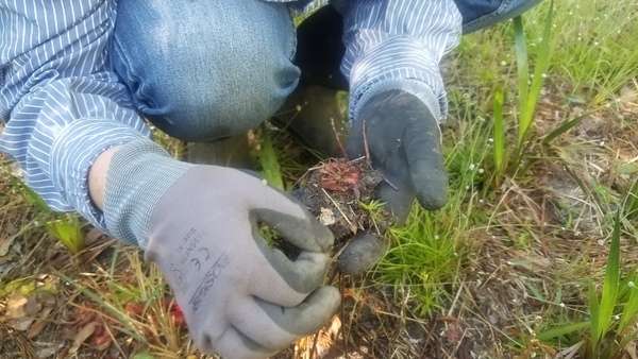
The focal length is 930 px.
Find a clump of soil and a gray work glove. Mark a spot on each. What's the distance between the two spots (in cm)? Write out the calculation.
Clump of soil: at (347, 210), depth ≈ 90.3 cm
Gray work glove: at (398, 164), depth ≈ 90.3 cm
Offset across the image ≈ 6.7 cm
Depth offset = 90.3 − 90.3 = 0.0 cm
Straight-line distance = √(offset across the image² + depth offset²) = √(6.7² + 0.0²) = 6.7 cm
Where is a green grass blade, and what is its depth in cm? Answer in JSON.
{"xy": [521, 74], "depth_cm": 105.4}
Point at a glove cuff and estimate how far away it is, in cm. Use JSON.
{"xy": [137, 188], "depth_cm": 81.7}
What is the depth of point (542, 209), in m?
1.110
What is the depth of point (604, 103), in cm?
122.7
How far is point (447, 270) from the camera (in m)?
1.025
